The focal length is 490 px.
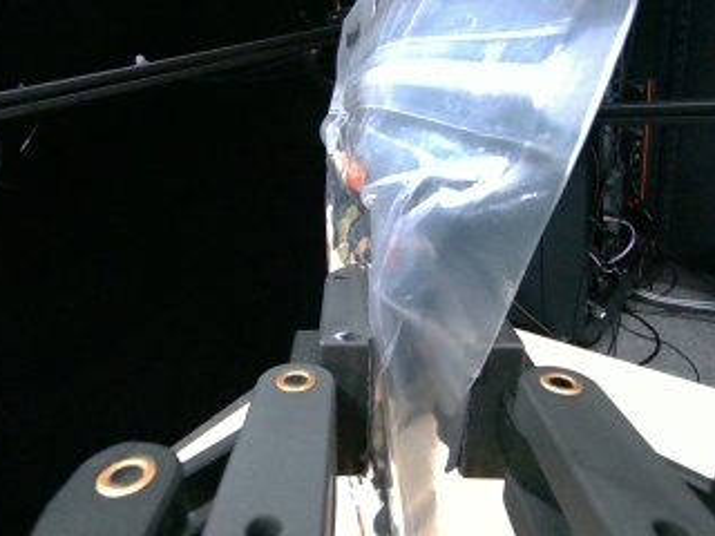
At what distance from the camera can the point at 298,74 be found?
3.913 ft

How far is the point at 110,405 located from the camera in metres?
0.968

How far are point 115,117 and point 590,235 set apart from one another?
126.2 cm

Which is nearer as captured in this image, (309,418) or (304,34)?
(309,418)

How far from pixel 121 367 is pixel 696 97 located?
1682 mm

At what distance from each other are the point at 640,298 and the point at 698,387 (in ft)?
4.471

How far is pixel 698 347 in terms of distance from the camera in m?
1.423

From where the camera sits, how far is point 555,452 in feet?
0.201

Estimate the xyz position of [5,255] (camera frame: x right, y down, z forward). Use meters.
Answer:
(-0.605, -0.021, 0.816)

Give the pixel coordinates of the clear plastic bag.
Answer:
(459, 211)

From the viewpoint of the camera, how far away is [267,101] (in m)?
1.147

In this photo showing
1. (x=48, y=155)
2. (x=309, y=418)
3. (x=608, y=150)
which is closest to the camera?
(x=309, y=418)

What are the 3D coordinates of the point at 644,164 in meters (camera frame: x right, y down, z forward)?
(0.949, -0.344, 1.611)

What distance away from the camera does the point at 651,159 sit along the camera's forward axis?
1609mm

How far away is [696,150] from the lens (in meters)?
1.468

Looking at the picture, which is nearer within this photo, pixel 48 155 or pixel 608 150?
pixel 48 155

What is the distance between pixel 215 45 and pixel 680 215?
1.493 m

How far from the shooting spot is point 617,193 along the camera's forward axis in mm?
1565
